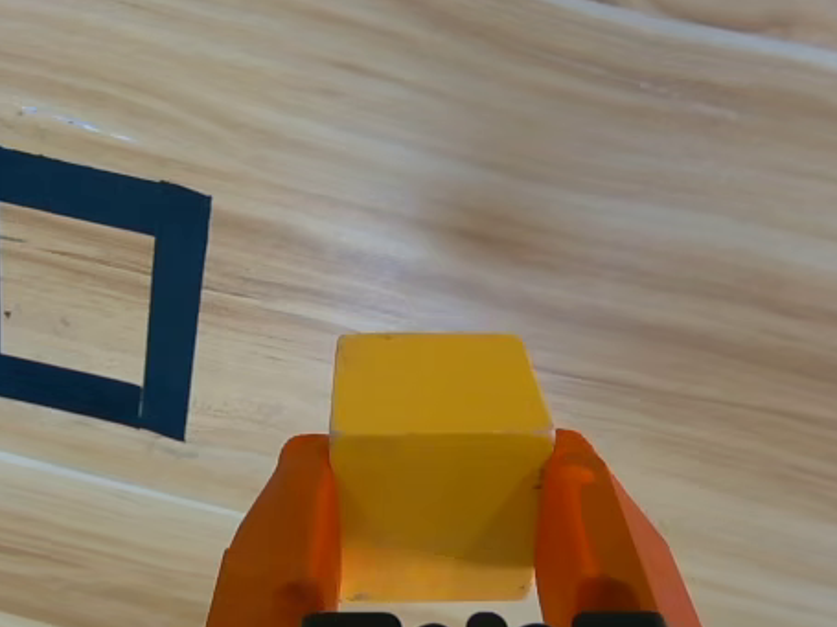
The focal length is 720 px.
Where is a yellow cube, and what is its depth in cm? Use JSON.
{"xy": [444, 436], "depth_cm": 12.8}
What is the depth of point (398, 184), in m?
0.251
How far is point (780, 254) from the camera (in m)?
0.246
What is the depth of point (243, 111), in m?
0.247
